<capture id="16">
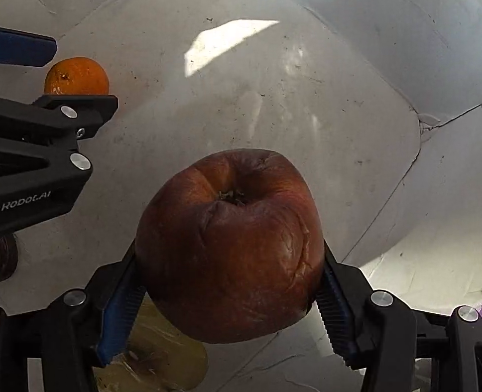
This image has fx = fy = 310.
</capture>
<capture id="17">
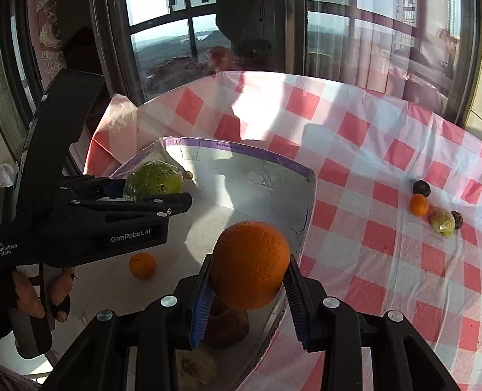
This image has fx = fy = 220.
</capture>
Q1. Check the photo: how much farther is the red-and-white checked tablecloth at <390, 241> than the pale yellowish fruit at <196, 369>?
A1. Around 11.5cm

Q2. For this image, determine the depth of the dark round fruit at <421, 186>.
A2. Around 33.1cm

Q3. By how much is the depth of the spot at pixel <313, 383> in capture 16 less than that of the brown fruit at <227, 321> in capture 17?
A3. 6.7cm

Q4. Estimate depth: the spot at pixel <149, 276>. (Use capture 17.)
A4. Around 26.9cm

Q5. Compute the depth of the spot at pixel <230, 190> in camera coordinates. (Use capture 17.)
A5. Around 33.3cm

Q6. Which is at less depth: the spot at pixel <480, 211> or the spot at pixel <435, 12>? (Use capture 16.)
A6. The spot at pixel <480, 211>

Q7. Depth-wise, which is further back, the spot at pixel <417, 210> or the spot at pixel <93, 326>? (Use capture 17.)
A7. The spot at pixel <417, 210>

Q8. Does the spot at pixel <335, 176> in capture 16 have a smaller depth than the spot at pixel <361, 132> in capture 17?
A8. Yes

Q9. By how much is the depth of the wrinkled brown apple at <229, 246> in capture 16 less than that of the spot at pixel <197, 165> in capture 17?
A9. 25.5cm

